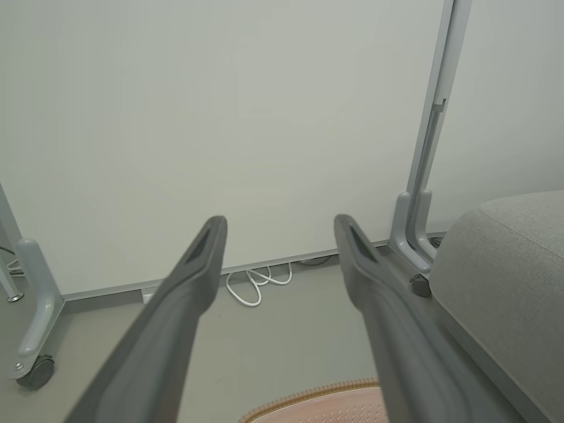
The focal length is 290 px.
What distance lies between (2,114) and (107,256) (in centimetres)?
35.3

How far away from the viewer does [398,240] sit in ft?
2.996

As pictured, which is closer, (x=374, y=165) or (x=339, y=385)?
(x=339, y=385)

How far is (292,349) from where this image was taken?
0.670 m

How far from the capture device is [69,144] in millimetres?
566

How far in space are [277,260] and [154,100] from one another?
1.675 feet

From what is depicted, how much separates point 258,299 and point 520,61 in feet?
3.226

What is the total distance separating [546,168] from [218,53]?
3.799 feet

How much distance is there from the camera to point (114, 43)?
1.679 ft

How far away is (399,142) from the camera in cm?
76.5

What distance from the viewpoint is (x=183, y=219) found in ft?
2.305

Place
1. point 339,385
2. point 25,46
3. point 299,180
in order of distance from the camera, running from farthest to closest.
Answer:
point 299,180
point 25,46
point 339,385

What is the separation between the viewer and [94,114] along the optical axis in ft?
1.821

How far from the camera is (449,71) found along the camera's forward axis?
2.328 ft

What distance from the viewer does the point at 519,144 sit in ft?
2.890

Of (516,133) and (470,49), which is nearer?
(470,49)

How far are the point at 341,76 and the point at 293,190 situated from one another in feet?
0.971

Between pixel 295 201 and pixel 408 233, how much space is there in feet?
1.419

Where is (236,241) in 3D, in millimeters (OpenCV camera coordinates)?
(-119, 78, 769)

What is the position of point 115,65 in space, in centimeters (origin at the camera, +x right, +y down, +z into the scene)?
(-31.1, -27.3, 52.8)

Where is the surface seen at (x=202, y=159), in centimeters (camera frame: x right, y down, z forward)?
(-17.8, -11.8, 64.9)

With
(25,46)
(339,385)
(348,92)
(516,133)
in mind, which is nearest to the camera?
(339,385)

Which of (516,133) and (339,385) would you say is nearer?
(339,385)
